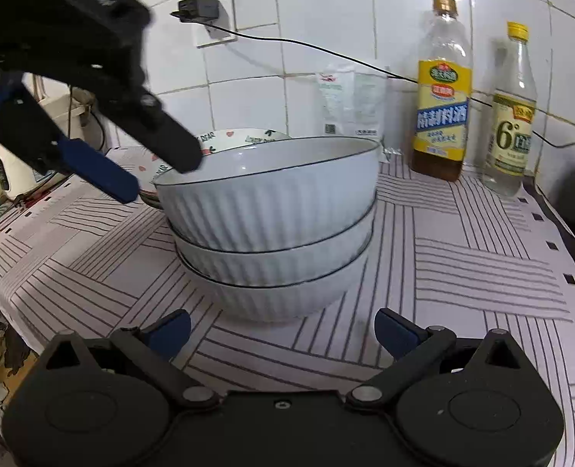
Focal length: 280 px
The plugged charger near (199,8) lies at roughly 0.328 m from the camera.
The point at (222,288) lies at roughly 0.131 m from the camera.
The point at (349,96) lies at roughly 0.374 m from the camera.
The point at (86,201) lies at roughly 0.390 m from the camera.
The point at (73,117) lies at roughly 0.499 m from the camera.
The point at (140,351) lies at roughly 0.071 m from the camera.
